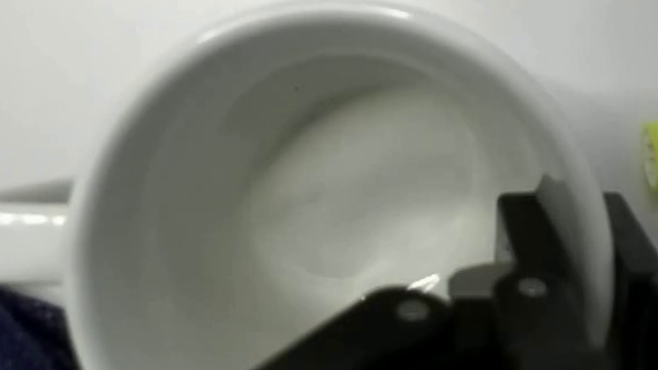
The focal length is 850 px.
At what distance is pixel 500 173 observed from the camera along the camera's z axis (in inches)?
7.90

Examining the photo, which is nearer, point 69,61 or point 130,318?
point 130,318

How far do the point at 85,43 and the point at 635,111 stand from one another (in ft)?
0.486

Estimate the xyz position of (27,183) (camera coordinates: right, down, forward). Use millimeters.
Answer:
(-81, -1, 239)

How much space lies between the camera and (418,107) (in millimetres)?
214

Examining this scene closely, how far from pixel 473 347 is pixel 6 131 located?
16.4cm

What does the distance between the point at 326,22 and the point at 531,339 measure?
0.061 m

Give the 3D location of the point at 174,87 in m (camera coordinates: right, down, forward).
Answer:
(-0.026, -0.017, 0.147)

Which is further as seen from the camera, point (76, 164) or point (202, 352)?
point (76, 164)

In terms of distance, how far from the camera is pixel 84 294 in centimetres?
15.2

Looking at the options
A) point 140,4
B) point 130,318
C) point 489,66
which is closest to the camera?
point 489,66

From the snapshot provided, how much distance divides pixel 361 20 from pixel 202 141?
5.6cm

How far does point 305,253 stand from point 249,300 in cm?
2.3

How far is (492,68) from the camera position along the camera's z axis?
135 millimetres

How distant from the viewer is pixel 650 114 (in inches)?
8.54

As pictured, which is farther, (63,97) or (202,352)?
(63,97)

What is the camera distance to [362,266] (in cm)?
22.3

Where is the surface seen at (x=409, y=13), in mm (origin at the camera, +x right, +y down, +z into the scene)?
(13, -28, 134)

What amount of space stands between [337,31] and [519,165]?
5.9cm

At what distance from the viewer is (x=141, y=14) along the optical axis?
9.07 inches

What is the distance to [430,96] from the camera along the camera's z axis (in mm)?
212

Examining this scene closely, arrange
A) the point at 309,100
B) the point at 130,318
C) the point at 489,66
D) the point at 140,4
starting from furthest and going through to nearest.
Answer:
the point at 140,4 → the point at 309,100 → the point at 130,318 → the point at 489,66

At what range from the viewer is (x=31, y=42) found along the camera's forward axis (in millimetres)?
235
